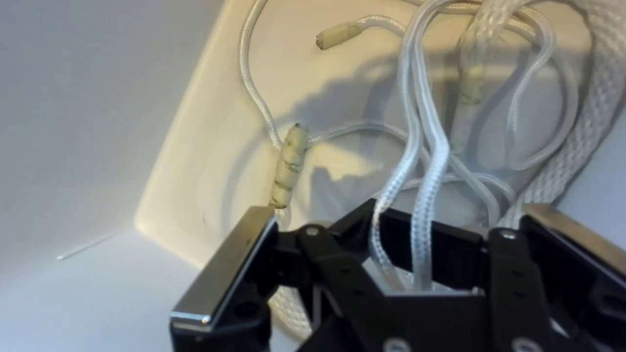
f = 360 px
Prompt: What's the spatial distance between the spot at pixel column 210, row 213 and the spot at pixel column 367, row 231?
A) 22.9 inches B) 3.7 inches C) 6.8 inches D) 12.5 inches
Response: C

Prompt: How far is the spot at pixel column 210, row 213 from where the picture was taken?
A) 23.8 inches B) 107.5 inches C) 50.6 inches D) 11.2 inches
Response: D

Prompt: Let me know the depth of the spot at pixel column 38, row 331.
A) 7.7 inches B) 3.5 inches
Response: A

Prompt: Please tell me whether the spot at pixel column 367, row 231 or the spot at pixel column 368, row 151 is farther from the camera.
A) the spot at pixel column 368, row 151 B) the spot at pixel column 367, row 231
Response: A

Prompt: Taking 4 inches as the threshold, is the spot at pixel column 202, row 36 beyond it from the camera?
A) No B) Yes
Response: B

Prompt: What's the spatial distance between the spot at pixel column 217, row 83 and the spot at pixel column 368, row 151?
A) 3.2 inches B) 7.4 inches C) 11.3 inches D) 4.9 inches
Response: D

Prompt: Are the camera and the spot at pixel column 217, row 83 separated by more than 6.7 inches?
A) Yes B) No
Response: A

